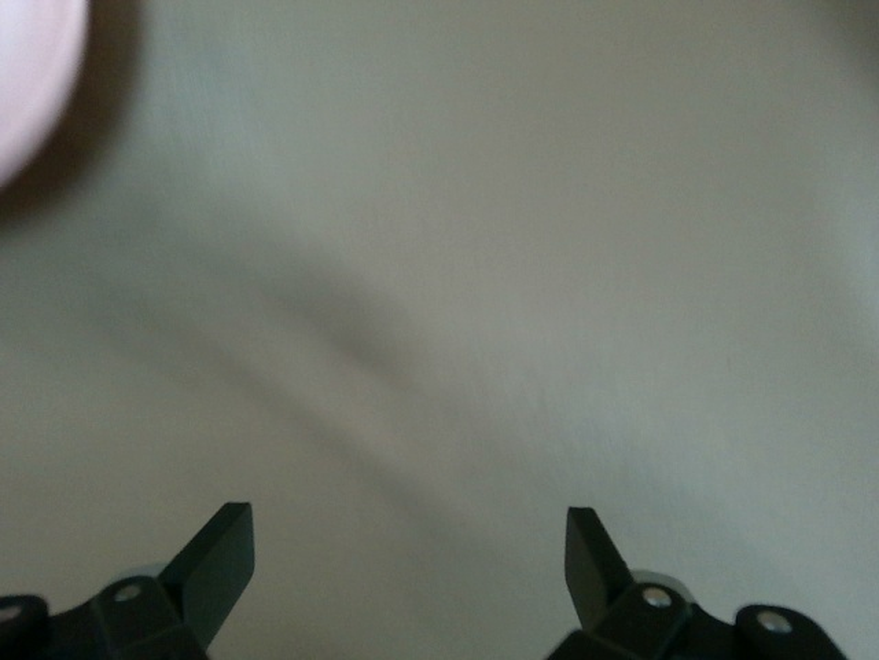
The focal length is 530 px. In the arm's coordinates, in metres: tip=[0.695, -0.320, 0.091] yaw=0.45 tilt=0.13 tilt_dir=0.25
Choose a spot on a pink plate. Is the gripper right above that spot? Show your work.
Pink plate: pixel (41, 30)
Going straight down, the gripper lands at: (397, 443)
Gap right in the picture ≈ -0.130 m
Gap up in the picture ≈ 0.175 m
Picture right, in the arm's axes = (cos(yaw), sin(yaw)) = (cos(0.45), sin(0.45)) = (0.900, 0.435)
Picture up, in the arm's axes = (-sin(yaw), cos(yaw)) = (-0.435, 0.900)
Move = gap right * picture right + gap up * picture up = -0.130 * (0.900, 0.435) + 0.175 * (-0.435, 0.900) = (-0.193, 0.101) m
Target = tip + move = (0.695, -0.320) + (-0.193, 0.101) = (0.502, -0.219) m
Distance to move = sqrt((-0.193)^2 + 0.101^2) = 0.218 m
Lined up (within 0.02 m)? 0.218 >= 0.02, so no
